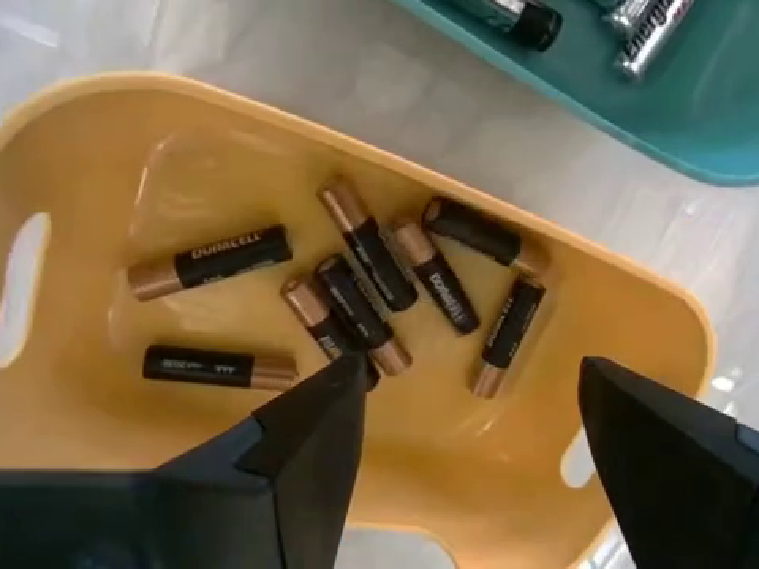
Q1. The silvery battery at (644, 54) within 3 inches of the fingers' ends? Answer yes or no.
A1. No

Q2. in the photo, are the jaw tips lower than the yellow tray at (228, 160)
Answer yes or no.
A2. Yes

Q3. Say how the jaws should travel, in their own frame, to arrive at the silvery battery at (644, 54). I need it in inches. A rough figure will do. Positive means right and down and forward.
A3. [2, -3, 2]

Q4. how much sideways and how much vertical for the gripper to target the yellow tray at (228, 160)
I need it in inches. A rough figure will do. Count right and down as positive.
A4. [-2, -2]

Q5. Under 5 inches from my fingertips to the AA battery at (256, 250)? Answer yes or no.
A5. Yes

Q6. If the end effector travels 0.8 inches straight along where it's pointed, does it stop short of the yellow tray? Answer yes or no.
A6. Yes

